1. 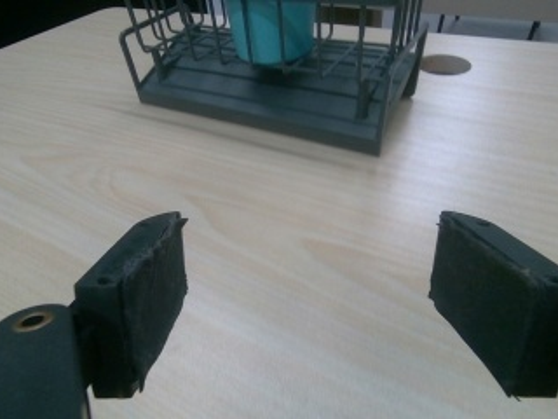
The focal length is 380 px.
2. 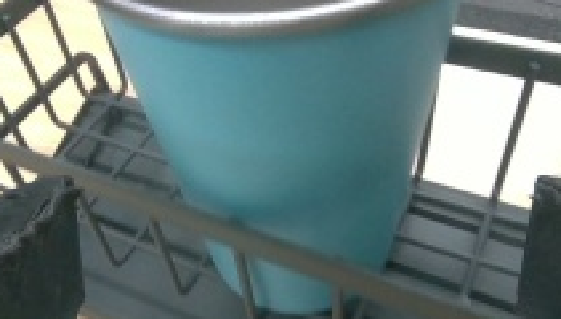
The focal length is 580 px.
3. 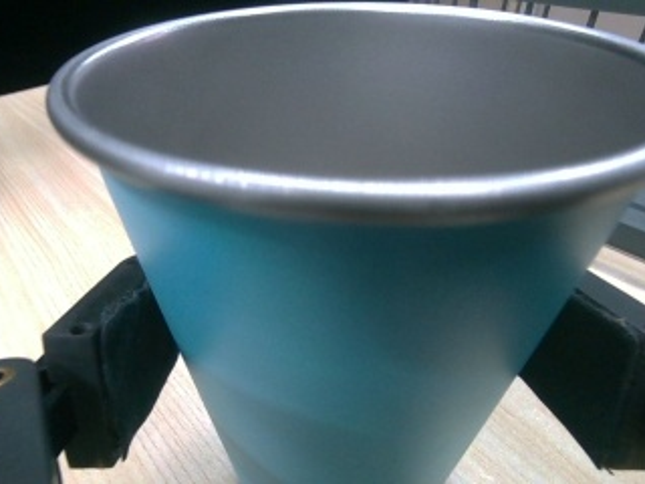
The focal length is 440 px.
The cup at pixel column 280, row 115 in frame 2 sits 10.7 cm from the camera.
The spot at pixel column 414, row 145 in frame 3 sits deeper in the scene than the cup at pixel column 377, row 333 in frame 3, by 3.9 cm.
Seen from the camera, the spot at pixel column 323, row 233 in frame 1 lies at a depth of 21.6 cm.
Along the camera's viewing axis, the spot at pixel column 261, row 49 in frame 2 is 9.3 cm out.
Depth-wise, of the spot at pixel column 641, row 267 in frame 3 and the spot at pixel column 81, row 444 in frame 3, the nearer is the spot at pixel column 81, row 444 in frame 3.
